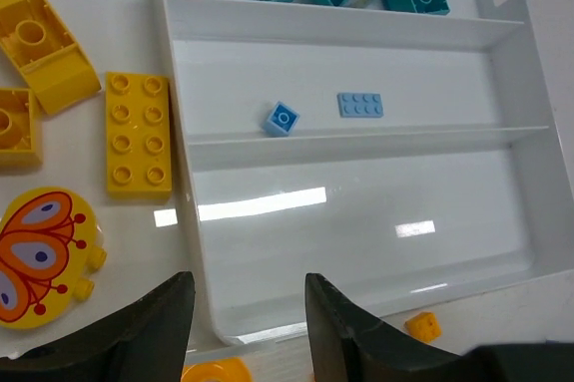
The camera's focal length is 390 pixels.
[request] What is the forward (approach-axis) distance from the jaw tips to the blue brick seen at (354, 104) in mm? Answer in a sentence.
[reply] The axial distance from the jaws to the blue brick seen at (354, 104) is 152 mm.
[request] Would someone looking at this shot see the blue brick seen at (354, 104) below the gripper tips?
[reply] No.
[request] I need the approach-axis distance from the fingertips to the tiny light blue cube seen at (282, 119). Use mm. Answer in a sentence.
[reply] The along-axis distance from the fingertips to the tiny light blue cube seen at (282, 119) works out to 125 mm.
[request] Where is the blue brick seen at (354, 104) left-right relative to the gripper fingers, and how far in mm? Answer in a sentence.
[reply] To line the gripper up with the blue brick seen at (354, 104), it needs to move 63 mm right.
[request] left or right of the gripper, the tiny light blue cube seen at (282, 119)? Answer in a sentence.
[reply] The side of the gripper that the tiny light blue cube seen at (282, 119) is on is the right.
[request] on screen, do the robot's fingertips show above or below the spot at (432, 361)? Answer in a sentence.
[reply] In the camera image, the robot's fingertips are above the spot at (432, 361).
